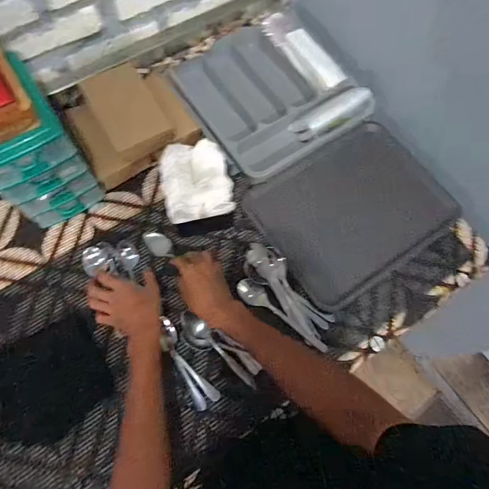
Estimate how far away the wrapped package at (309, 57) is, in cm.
76.0
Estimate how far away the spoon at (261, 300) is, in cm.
61.1
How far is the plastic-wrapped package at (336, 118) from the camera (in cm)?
70.5
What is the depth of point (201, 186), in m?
0.588
